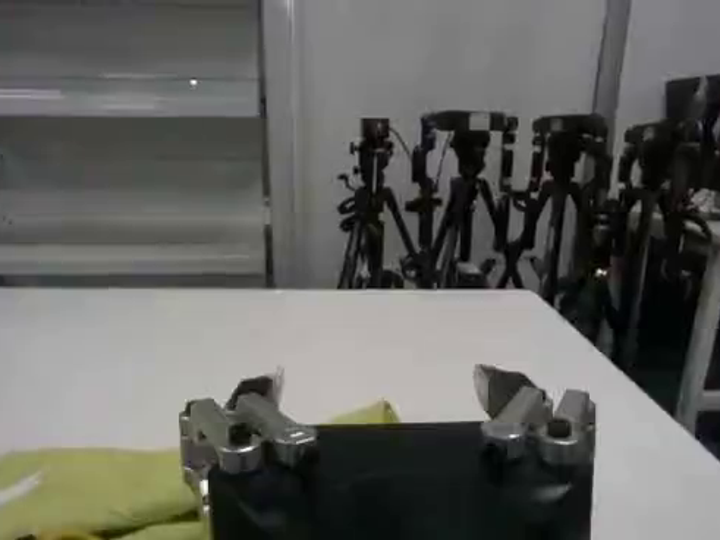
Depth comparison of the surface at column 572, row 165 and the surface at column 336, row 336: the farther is the surface at column 572, row 165.
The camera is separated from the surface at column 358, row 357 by 53 centimetres.
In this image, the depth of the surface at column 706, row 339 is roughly 128 centimetres.
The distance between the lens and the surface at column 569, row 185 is 133 centimetres.
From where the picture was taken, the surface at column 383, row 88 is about 167 centimetres away.
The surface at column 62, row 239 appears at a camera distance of 137 centimetres.
